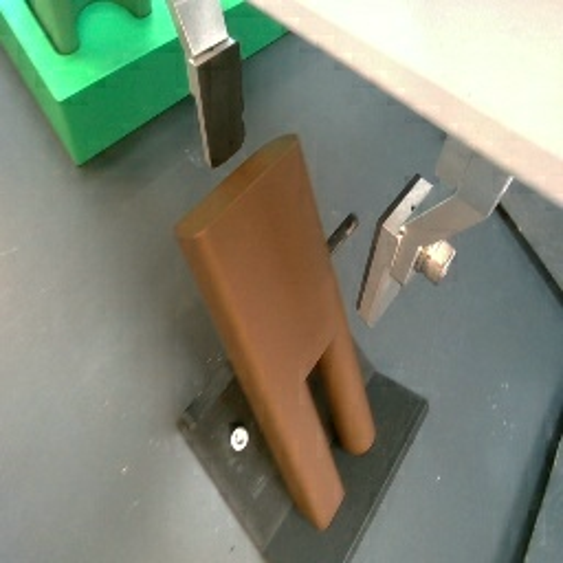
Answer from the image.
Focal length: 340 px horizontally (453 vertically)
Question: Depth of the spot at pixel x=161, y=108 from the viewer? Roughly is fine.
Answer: Approx. 10 inches

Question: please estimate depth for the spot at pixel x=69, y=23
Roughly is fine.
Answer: Approx. 7 inches

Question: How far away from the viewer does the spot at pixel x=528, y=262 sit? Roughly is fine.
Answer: Approx. 13 inches

